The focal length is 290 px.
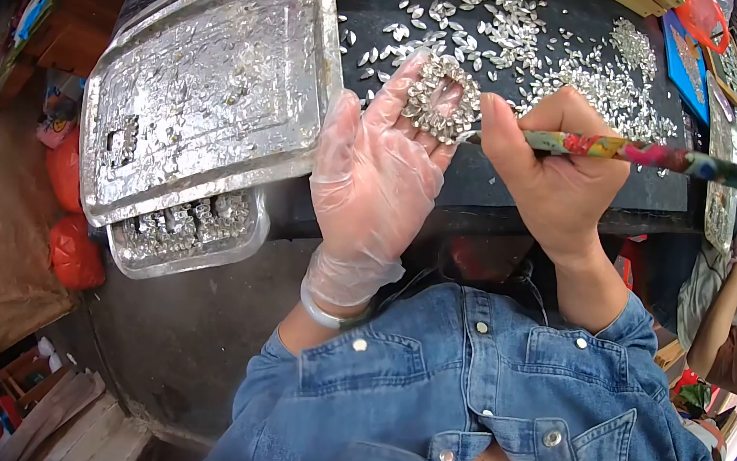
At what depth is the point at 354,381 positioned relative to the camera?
0.202m

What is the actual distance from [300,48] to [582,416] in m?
0.355

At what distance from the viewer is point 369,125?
0.180 metres

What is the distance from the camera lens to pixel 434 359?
0.706 feet

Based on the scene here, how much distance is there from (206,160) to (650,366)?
43.9cm

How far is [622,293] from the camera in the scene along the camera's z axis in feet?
0.650

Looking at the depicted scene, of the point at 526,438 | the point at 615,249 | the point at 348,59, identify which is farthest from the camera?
the point at 615,249

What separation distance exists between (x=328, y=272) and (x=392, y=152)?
0.310 feet

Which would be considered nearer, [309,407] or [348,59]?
[309,407]

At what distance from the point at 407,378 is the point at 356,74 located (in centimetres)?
24.3

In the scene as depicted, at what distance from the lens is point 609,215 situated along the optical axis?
0.233 meters

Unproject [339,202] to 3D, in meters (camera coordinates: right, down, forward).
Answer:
(-0.016, -0.015, 0.164)

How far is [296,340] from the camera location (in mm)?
283

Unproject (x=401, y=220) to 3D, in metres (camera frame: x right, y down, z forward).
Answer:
(0.022, -0.007, 0.201)

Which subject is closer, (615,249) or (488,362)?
(488,362)

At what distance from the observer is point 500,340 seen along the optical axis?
22.4 centimetres

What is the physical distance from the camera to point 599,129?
9.4cm

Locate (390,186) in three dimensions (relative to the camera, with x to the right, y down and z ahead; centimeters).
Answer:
(1.4, -2.9, 19.0)

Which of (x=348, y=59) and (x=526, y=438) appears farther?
(x=348, y=59)

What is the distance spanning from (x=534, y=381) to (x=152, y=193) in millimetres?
355

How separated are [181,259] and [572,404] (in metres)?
0.340

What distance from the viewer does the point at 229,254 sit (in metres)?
0.223

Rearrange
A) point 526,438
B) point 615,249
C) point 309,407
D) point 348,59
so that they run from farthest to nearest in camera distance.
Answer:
point 615,249, point 348,59, point 309,407, point 526,438
